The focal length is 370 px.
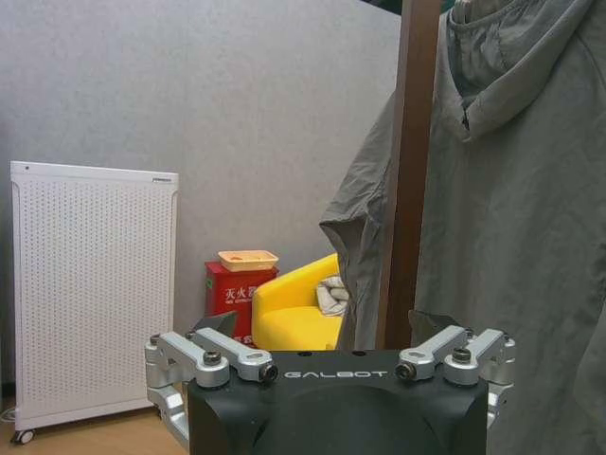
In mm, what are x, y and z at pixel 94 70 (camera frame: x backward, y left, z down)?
(-1515, 864, -666)

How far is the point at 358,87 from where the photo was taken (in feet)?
6.97

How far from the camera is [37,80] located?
143.5 centimetres

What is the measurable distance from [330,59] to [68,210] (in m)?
1.49

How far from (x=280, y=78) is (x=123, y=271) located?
120.3 cm

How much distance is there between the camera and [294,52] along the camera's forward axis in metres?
1.91

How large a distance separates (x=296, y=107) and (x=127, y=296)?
1233 mm

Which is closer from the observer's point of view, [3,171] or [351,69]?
[3,171]

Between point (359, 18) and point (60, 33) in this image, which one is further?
point (359, 18)

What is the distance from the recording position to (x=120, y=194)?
1351 mm

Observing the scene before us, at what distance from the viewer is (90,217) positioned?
130.7cm

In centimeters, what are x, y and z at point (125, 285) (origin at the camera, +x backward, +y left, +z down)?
(-139.3, 67.3, 19.6)

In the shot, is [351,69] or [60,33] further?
[351,69]

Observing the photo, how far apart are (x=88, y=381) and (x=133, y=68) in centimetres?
126.5

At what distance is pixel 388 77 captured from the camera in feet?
7.30

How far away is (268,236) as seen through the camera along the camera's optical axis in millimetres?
1995

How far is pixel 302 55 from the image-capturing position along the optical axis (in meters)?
1.94

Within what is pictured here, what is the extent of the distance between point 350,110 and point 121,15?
3.916 ft

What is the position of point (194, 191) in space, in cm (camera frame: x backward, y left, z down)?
(-177.8, 52.6, -20.2)

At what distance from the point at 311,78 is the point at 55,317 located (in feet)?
5.22

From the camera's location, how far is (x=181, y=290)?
1774 millimetres
